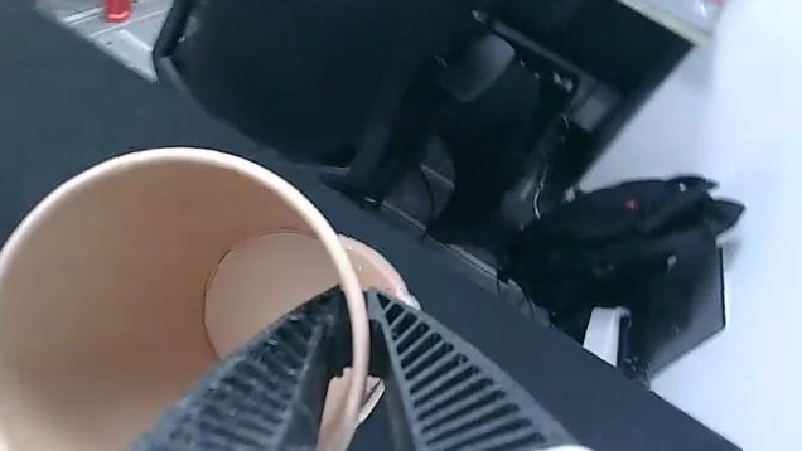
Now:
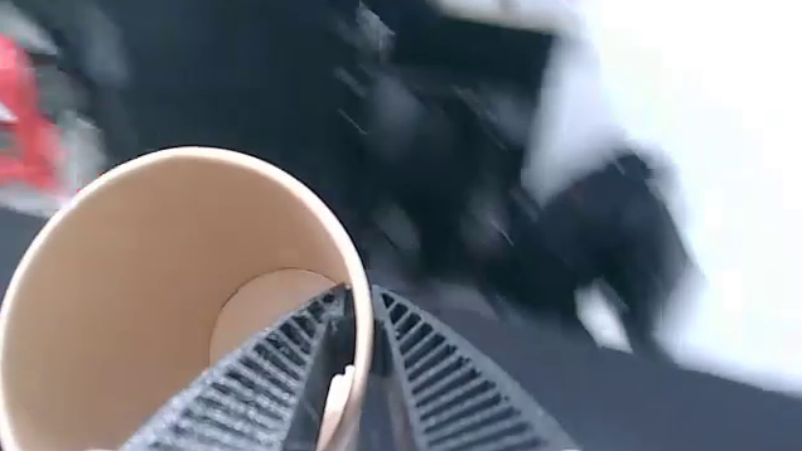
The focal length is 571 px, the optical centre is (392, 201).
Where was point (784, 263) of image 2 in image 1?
out of view
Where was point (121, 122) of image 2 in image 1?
out of view
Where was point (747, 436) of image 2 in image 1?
out of view
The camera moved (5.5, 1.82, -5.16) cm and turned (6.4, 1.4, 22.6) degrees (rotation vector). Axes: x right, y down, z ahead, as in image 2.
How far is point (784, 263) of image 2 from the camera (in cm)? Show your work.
In image 1: out of view, so can't triangulate
Depth by eye ≈ 86.1 cm
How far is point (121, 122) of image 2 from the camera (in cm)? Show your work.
In image 1: out of view, so can't triangulate
Depth by eye ≈ 82.3 cm
